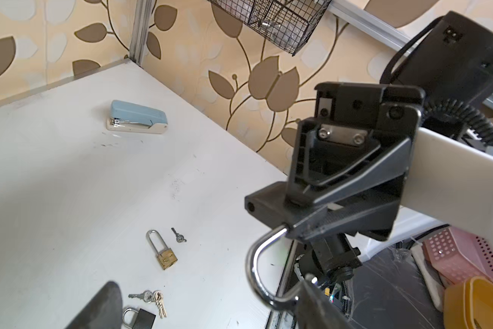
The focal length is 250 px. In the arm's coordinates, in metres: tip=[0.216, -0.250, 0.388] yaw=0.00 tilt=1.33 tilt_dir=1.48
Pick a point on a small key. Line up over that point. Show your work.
Small key: pixel (157, 294)
Going straight down, the gripper lands: below the picture
Offset right in the picture ~ 0.037 m
Offset up in the picture ~ 0.139 m
Picture right, in the arm's axes = (cos(yaw), sin(yaw)) = (cos(0.00), sin(0.00)) = (1.000, 0.000)
Picture up, in the arm's axes = (-sin(yaw), cos(yaw)) = (0.000, 1.000)
Move = offset right * picture right + offset up * picture up = 0.037 * (1.000, 0.000) + 0.139 * (0.000, 1.000) = (0.037, 0.139) m
Goal = tip + move = (0.216, -0.250) + (0.037, 0.139) = (0.253, -0.111) m
Length of the move = sqrt(0.037**2 + 0.139**2) = 0.144 m
Lined up before the move (within 0.02 m)? 0.144 >= 0.02, so no
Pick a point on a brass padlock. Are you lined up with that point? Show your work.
Brass padlock: pixel (165, 256)
Going straight down, the gripper lands: below the picture
Offset right in the picture ~ 0.040 m
Offset up in the picture ~ 0.198 m
Picture right, in the arm's axes = (cos(yaw), sin(yaw)) = (cos(0.00), sin(0.00)) = (1.000, 0.000)
Picture up, in the arm's axes = (-sin(yaw), cos(yaw)) = (0.000, 1.000)
Move = offset right * picture right + offset up * picture up = 0.040 * (1.000, 0.000) + 0.198 * (0.000, 1.000) = (0.040, 0.198) m
Goal = tip + move = (0.216, -0.250) + (0.040, 0.198) = (0.256, -0.052) m
Length of the move = sqrt(0.040**2 + 0.198**2) = 0.202 m
Lined up (within 0.02 m)? 0.202 >= 0.02, so no
